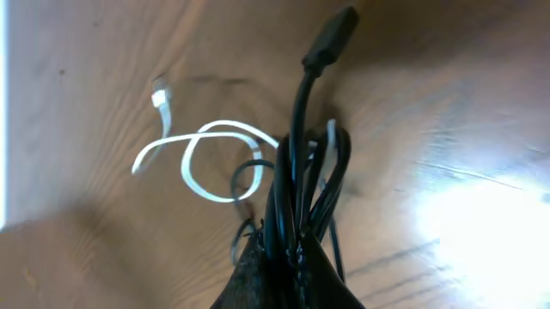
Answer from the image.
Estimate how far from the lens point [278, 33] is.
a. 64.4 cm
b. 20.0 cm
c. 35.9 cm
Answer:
b. 20.0 cm
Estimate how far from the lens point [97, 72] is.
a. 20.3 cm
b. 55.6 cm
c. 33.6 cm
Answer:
c. 33.6 cm
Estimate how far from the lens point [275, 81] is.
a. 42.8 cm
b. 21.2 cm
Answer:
b. 21.2 cm
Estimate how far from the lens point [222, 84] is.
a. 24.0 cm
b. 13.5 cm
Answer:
a. 24.0 cm
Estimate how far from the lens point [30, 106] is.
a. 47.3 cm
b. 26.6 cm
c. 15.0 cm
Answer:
a. 47.3 cm
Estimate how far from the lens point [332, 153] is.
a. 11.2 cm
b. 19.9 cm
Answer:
b. 19.9 cm
